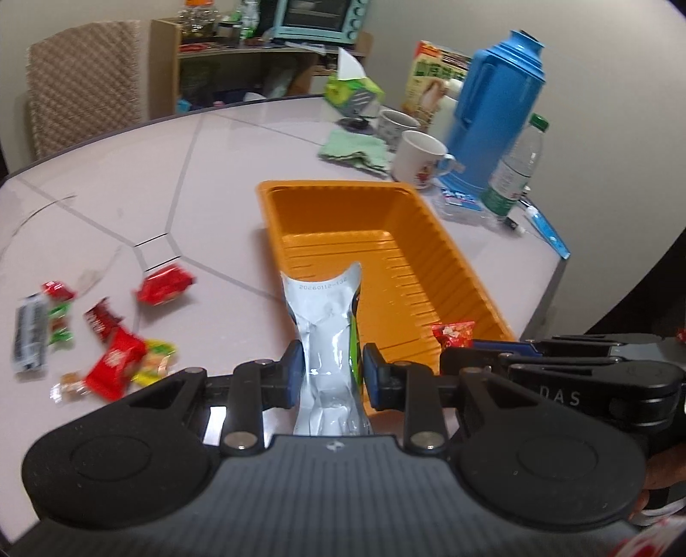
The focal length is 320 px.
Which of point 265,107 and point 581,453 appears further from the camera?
point 265,107

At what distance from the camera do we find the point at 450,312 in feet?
1.167

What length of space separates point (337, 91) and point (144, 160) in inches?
19.84

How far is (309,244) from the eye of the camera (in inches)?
15.75

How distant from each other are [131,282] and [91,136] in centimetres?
98.7

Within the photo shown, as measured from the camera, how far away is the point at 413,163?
0.512 meters

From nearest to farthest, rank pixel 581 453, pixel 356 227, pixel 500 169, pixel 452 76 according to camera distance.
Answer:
pixel 581 453
pixel 356 227
pixel 500 169
pixel 452 76

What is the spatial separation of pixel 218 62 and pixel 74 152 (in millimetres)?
1072

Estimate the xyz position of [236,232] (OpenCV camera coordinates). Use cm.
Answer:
(-12.4, -5.0, 38.9)

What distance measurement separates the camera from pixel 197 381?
0.086m

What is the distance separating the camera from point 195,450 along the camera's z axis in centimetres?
5.3

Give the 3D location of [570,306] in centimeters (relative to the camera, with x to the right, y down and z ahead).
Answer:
(93.2, 14.1, 101.0)

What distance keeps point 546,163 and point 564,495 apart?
3.871 ft

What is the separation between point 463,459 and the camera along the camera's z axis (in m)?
0.051

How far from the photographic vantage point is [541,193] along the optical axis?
0.953m

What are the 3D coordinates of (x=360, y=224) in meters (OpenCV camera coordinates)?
(0.035, -0.064, 0.435)

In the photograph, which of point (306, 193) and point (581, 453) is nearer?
point (581, 453)

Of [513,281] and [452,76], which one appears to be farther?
[452,76]

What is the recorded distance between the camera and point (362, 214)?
0.425 m

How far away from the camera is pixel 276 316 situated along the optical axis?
327 millimetres

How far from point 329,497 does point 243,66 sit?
166.8cm

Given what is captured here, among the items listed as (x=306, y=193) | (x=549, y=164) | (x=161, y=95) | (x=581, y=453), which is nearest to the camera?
(x=581, y=453)

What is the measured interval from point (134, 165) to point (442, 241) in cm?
48.9
